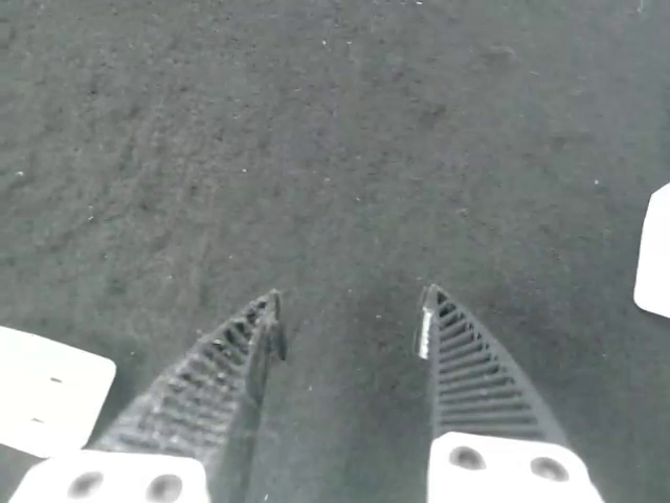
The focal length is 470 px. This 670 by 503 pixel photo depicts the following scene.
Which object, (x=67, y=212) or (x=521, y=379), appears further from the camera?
(x=67, y=212)

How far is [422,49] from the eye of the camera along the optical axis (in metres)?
0.204

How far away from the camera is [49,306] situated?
0.551 feet

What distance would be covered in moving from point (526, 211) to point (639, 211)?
45mm

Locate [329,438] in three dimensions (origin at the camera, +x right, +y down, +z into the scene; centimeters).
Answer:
(0.0, 6.4, 15.6)

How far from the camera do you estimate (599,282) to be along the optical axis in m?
0.175

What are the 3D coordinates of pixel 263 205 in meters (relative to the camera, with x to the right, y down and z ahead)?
(-0.025, -0.014, 0.180)

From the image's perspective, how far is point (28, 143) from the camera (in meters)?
0.187

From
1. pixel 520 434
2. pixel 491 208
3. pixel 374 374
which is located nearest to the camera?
pixel 520 434

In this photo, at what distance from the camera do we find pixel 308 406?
0.521ft

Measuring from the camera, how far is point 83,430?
150 mm

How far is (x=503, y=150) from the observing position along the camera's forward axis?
0.190 metres

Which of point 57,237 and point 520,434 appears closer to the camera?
point 520,434

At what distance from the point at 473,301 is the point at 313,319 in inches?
2.28

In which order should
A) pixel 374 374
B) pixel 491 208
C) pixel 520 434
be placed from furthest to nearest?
pixel 491 208 > pixel 374 374 > pixel 520 434

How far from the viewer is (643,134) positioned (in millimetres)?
195

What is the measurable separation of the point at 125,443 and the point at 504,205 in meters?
0.152

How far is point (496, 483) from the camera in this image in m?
0.072

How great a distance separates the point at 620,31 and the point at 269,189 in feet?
0.555

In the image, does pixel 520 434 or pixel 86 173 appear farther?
pixel 86 173

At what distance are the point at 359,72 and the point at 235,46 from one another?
54 millimetres

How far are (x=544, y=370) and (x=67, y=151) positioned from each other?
0.194m

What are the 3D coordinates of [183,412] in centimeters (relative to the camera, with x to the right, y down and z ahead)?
(-2.7, 3.1, 8.9)
